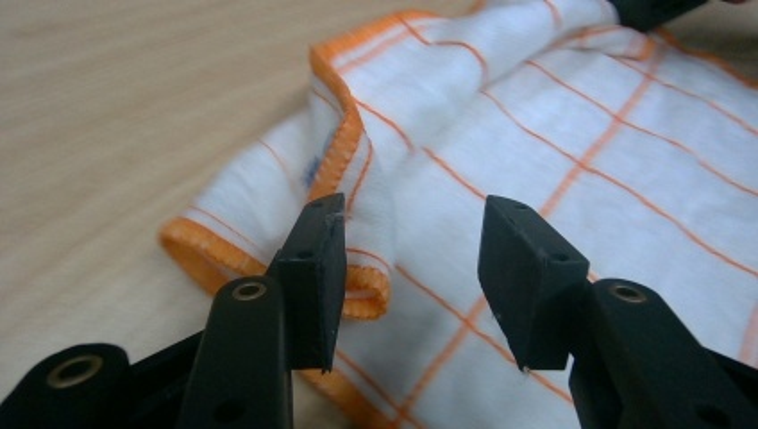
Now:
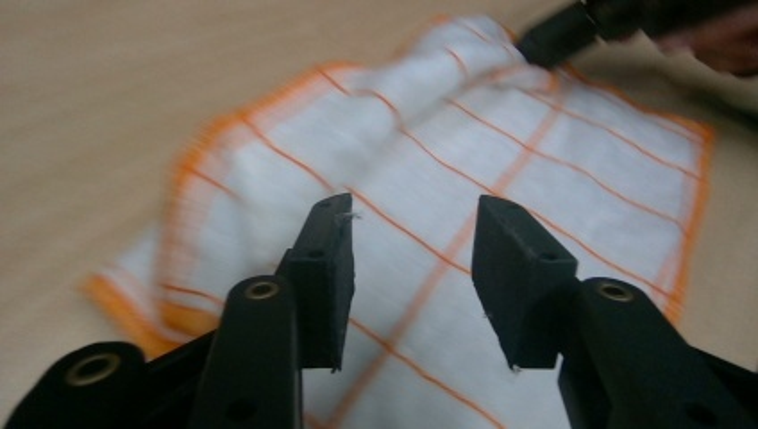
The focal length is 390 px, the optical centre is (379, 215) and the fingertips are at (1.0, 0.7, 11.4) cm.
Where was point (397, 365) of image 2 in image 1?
[478, 343]
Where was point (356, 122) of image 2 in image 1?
[443, 74]
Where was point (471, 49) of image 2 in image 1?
[568, 1]
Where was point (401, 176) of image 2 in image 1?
[481, 139]
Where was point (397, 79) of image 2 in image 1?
[490, 30]
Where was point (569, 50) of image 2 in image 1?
[679, 11]
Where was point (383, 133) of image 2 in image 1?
[471, 89]
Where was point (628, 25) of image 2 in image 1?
out of view
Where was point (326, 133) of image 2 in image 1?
[411, 84]
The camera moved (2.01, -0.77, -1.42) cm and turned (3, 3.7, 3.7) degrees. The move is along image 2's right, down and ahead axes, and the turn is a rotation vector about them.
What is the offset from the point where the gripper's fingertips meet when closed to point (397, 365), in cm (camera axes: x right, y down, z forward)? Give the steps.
Match in image 1: (478, 343)
Lens distortion: small
Without the rotation = (478, 343) rotated by (-3, -3.7, -3.7) degrees = (462, 358)
Shift in x = 462 − 397 = 65 px
Pixels from centre = 462 − 379 = 83 px
Depth = (focal length × move right − pixels from centre × move ahead) / shift = (390 × 2.01 − 83 × (-1.42)) / 65 = (783.9 − (-117.86)) / 65 = 901.76 / 65 = 13.9 cm
Right of the camera = (x − centre x) × depth / focal length = (397 − 379) × 13.9 / 390 = 0.6 cm
Down from the camera = (y − centre y) × depth / focal length = (365 − 215) × 13.9 / 390 = 5.3 cm
Offset = (right, down, depth) − fingertips = (0.6, 5.3, 13.9) − (1.0, 0.7, 11.4) = (-0.4, 4.6, 2.5) cm
Between the fingers? no
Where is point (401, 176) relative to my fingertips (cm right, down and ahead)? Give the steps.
Match in image 1: (481, 139)
Lens distortion: small
Without the rotation = (481, 139) rotated by (-3, -3.7, -3.7) degrees = (449, 155)
Shift in x = 449 − 401 = 48 px
Pixels from centre = 449 − 379 = 70 px
Depth = (focal length × move right − pixels from centre × move ahead) / shift = (390 × 2.01 − 70 × (-1.42)) / 48 = (783.9 − (-99.4)) / 48 = 883.3 / 48 = 18.4 cm
Right of the camera = (x − centre x) × depth / focal length = (401 − 379) × 18.4 / 390 = 1.0 cm
Down from the camera = (y − centre y) × depth / focal length = (176 − 215) × 18.4 / 390 = -1.8 cm
Offset = (right, down, depth) − fingertips = (1.0, -1.8, 18.4) − (1.0, 0.7, 11.4) = (0.0, -2.5, 7.0) cm
Between the fingers? no
